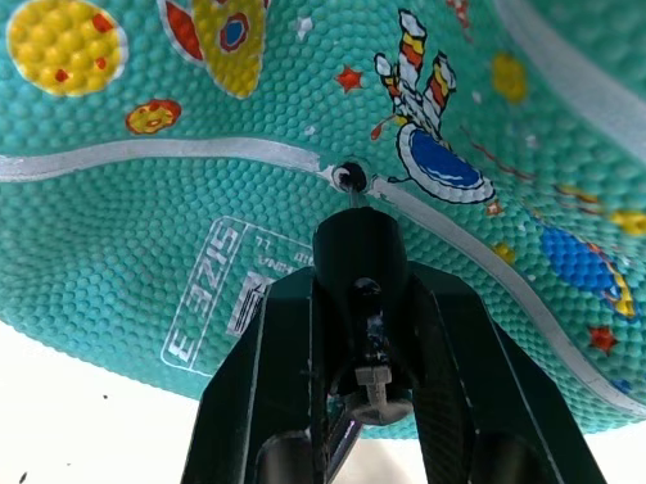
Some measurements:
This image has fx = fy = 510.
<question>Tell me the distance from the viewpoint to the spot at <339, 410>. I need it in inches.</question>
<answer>3.6</answer>
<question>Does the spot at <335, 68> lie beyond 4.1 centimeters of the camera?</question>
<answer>Yes</answer>
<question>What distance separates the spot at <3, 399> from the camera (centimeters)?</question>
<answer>13.4</answer>
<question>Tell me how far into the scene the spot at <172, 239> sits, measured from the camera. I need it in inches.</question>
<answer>4.0</answer>
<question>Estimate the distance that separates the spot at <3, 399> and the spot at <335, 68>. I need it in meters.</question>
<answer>0.124</answer>
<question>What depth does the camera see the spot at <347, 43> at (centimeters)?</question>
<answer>9.2</answer>
